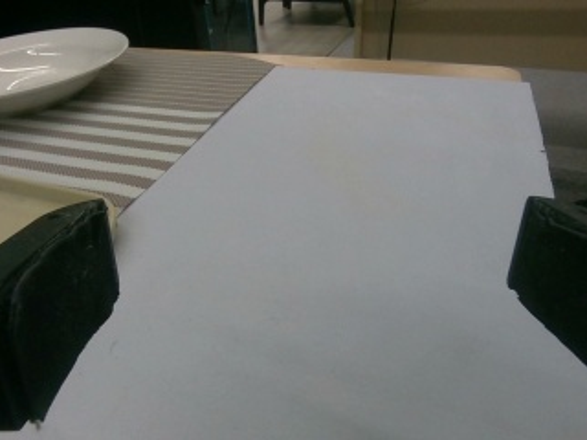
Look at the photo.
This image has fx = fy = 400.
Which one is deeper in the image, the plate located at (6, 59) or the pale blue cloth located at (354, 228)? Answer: plate
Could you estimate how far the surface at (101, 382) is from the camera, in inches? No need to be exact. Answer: 6
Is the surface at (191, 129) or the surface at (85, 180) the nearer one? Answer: surface at (85, 180)
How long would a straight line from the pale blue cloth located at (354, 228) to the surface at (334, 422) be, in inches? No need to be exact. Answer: 4
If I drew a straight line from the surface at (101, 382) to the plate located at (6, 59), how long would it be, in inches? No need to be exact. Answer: 17
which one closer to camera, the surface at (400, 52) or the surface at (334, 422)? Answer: surface at (334, 422)
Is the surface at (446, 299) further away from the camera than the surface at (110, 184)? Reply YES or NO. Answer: NO.
